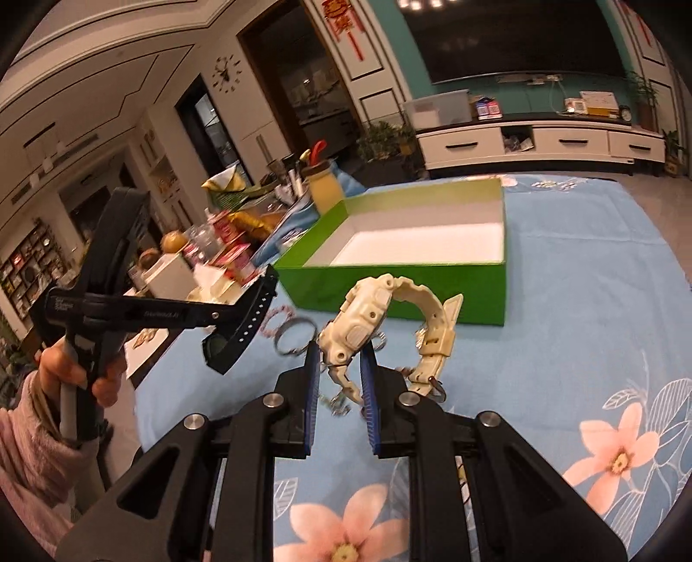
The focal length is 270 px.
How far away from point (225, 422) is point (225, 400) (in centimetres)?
24.9

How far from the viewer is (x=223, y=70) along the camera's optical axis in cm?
212.9

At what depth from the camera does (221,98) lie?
94.87 inches

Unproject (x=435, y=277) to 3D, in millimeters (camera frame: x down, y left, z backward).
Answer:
(-3, -81, -221)

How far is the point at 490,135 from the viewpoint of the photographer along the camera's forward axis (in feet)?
4.463

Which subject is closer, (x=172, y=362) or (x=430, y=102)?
(x=172, y=362)

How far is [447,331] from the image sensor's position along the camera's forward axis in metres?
0.138

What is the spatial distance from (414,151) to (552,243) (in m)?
1.869

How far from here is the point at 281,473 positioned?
0.594ft

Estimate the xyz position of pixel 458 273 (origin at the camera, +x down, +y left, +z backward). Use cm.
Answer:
(-0.6, -9.6, -20.5)

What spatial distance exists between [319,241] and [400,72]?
1996 mm

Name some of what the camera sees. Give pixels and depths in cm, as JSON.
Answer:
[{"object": "white watch", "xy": [368, 320], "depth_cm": 11.2}]

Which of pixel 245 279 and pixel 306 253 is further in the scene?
pixel 245 279

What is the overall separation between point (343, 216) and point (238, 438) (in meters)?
0.434

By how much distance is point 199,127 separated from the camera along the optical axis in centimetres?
313.8

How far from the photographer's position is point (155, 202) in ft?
12.166

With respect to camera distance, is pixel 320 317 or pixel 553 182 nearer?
pixel 320 317

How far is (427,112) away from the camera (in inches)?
59.02
